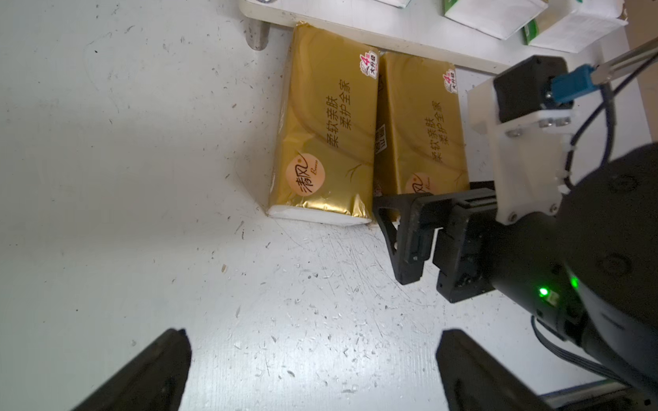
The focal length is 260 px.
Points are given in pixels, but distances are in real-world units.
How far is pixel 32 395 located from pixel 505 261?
34.0 cm

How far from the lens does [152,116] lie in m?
0.235

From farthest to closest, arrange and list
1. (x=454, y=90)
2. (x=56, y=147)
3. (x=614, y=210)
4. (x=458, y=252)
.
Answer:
(x=454, y=90) > (x=56, y=147) > (x=458, y=252) > (x=614, y=210)

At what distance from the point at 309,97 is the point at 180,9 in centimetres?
18.0

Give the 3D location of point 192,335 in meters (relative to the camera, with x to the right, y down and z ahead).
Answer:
(-0.118, 0.104, 0.226)

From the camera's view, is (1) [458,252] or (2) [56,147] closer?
(1) [458,252]

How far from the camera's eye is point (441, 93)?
0.260 metres

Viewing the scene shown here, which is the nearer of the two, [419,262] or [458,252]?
[458,252]

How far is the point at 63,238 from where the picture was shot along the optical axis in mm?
202

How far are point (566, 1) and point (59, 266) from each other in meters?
0.539

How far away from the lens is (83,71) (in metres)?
0.219

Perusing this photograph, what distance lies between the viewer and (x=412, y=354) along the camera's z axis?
0.972 ft

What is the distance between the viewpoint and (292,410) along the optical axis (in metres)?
0.247

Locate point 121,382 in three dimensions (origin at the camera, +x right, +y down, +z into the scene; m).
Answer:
(-0.054, 0.043, 0.067)

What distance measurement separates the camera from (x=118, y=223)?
0.216 metres

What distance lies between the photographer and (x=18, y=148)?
0.648ft

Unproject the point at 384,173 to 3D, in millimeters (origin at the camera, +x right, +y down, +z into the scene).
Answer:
(50, -28, 247)

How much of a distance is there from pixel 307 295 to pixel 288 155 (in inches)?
5.31

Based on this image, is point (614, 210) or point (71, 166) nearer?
point (614, 210)

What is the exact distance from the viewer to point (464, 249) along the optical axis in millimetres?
180

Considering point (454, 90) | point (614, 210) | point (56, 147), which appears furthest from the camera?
point (454, 90)

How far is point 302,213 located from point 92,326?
0.610ft

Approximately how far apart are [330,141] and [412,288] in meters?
0.189
